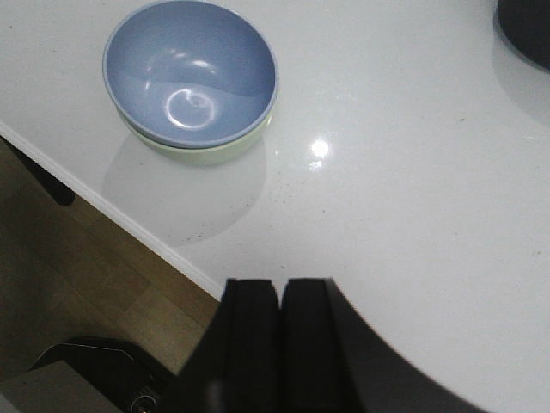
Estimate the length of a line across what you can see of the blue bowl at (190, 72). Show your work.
Physical size ≈ 12.9 cm
Edge pixels: (103, 74), (277, 74)
Size in pixels = 277 - 103 = 174 px
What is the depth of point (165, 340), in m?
0.965
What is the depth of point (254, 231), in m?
0.343
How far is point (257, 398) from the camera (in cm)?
7.1
